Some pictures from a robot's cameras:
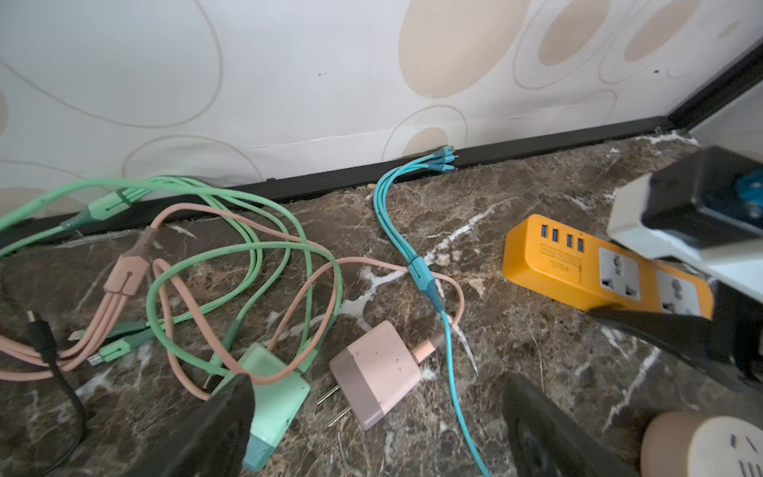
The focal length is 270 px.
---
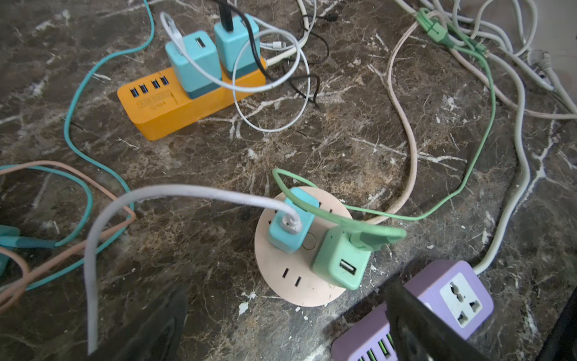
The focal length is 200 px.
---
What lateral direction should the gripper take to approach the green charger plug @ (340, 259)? right
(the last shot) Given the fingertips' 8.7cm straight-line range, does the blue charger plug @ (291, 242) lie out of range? no
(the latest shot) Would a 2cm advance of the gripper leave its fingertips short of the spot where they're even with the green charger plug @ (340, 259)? yes
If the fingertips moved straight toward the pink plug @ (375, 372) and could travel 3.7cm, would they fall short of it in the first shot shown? yes
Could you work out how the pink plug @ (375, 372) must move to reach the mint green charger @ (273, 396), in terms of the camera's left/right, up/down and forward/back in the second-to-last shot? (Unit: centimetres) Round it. left 5, down 0, back 2
